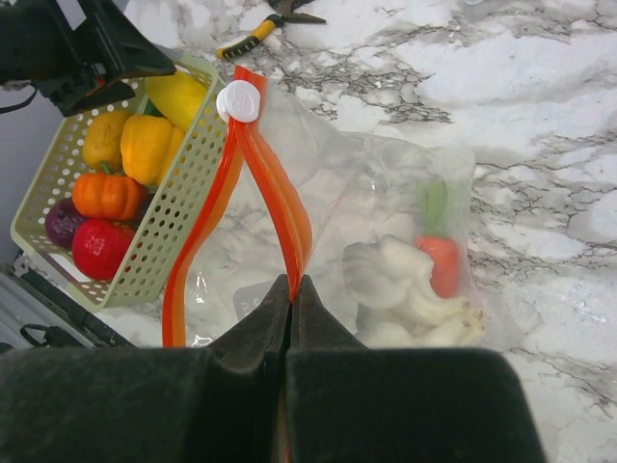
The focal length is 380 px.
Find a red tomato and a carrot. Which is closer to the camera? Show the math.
Red tomato: pixel (101, 246), depth ≈ 44.1 cm
Carrot: pixel (442, 265), depth ≈ 32.0 cm
Depths: 32.0 < 44.1
Answer: carrot
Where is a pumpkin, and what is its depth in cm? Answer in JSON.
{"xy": [107, 193], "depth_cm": 44.2}
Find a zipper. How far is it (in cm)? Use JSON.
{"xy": [284, 203], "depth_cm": 13.5}
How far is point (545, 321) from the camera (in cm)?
31.5
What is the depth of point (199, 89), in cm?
42.4
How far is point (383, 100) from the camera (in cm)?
40.4
